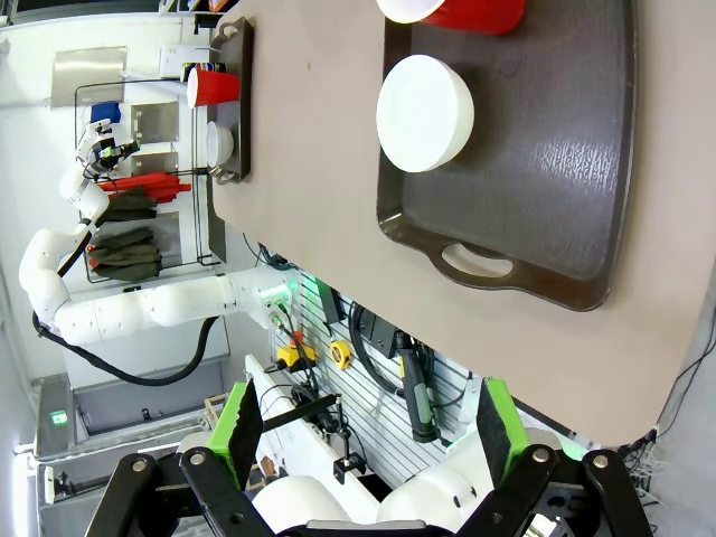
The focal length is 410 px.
<question>The surface at x=131, y=86: less than 600 centimetres from camera?
1. Yes
2. No</question>
<answer>1</answer>
<question>The surface at x=423, y=63 is how far from the camera?
1. 33.2 centimetres
2. 17.9 centimetres</question>
<answer>1</answer>
<question>I want to know how far the surface at x=503, y=81 is from the camera.
1. 32.7 centimetres
2. 10.5 centimetres
3. 18.5 centimetres</question>
<answer>1</answer>
<question>How much distance separates the camera from the surface at x=181, y=62?
1. 354.4 centimetres
2. 688.2 centimetres
3. 1336.3 centimetres
4. 182.5 centimetres</question>
<answer>1</answer>
<question>Which of the surface at x=511, y=18 and the surface at x=553, y=470 is the camera farther from?
1. the surface at x=553, y=470
2. the surface at x=511, y=18</question>
<answer>2</answer>
<question>Estimate the distance between the camera and the surface at x=392, y=88.
1. 24.5 centimetres
2. 37.3 centimetres</question>
<answer>2</answer>
